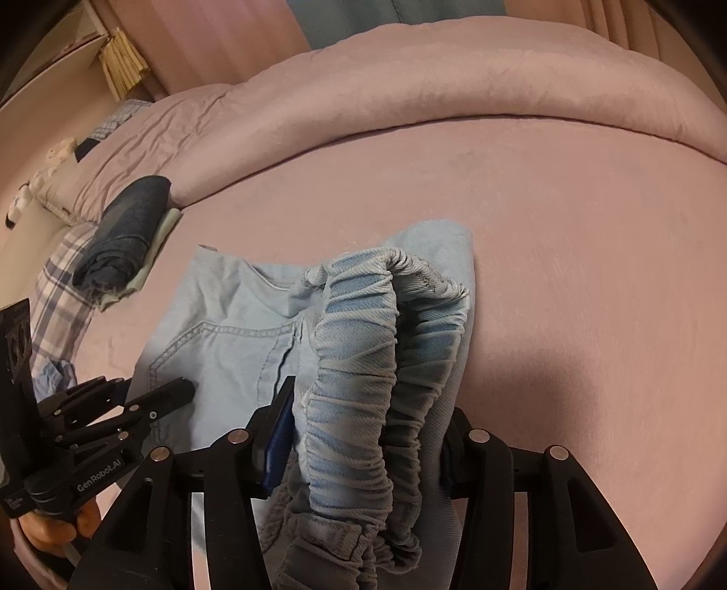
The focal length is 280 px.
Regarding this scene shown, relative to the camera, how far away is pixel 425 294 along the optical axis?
3.76 inches

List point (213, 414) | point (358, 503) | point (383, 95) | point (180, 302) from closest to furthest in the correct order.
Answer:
point (358, 503) < point (213, 414) < point (180, 302) < point (383, 95)

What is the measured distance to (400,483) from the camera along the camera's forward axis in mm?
83

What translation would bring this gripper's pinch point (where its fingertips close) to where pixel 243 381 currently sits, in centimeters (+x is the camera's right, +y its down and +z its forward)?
(-7.1, 0.6, 2.4)

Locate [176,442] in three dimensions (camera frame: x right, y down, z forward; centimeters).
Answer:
(-12.2, 8.7, 13.9)

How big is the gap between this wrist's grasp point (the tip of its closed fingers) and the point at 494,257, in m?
0.101

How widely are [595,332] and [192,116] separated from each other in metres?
1.018

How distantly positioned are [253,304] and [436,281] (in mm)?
137

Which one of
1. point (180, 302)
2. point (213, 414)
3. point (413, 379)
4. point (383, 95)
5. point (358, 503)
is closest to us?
point (358, 503)

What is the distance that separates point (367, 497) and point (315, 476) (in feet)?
0.058

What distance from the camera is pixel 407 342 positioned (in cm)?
10.1

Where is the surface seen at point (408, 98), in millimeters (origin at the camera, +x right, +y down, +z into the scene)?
(52, -231, 237)

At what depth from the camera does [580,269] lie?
11.7 cm

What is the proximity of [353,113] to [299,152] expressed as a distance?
93mm

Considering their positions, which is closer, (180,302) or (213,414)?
(213,414)

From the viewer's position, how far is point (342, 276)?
0.291ft

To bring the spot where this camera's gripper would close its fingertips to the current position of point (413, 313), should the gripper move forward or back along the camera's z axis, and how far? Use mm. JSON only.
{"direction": "back", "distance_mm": 25}

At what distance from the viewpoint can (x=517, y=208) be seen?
15.5 cm

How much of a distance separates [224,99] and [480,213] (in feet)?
3.116

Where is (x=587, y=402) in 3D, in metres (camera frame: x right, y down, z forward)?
(0.099, 0.040, 0.087)

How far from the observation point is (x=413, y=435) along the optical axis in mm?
86

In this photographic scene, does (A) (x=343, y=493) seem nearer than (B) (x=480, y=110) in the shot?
Yes

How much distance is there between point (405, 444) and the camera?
86mm

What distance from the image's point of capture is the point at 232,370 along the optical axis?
0.522ft

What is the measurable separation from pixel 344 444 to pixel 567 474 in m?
0.068

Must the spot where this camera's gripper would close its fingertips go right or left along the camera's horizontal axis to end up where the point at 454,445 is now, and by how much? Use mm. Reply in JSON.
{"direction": "right", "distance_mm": 28}

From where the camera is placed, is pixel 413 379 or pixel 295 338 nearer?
pixel 413 379
